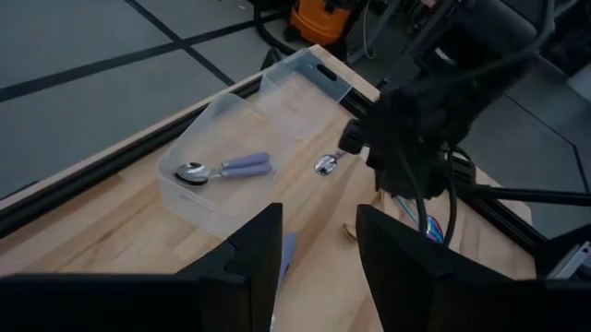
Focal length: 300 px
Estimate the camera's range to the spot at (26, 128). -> 1.24 meters
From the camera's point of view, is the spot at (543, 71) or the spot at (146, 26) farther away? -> the spot at (543, 71)
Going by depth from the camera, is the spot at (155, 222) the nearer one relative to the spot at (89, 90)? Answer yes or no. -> yes
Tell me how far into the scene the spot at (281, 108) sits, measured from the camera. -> 0.63 meters
